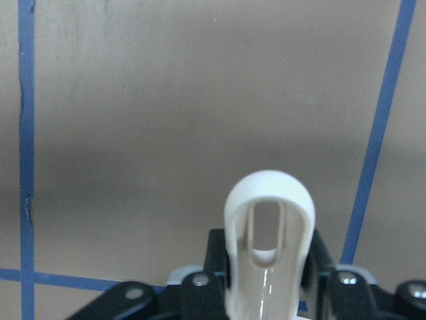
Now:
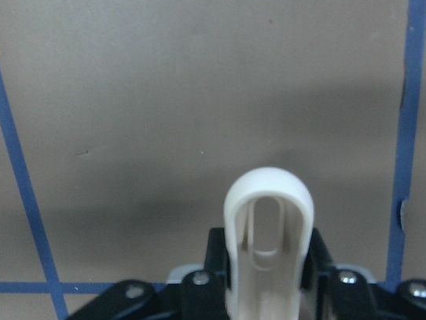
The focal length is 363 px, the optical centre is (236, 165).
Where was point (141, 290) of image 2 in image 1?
on the gripper
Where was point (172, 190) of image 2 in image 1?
out of view
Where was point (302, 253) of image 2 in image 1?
moved
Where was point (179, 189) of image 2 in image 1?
out of view
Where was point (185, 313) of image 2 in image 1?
on the gripper
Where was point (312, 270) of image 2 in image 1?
on the gripper
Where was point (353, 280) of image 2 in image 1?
on the gripper
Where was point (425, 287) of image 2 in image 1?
on the gripper
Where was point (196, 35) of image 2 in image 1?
out of view
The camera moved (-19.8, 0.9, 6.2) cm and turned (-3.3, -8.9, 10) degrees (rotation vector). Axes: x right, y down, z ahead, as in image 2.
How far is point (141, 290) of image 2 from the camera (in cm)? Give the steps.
In image 1: it moves with the camera, so can't triangulate
Depth by eye ≈ 10.3 cm
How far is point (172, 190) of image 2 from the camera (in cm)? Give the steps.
In image 1: out of view, so can't triangulate
Depth by eye ≈ 23.5 cm
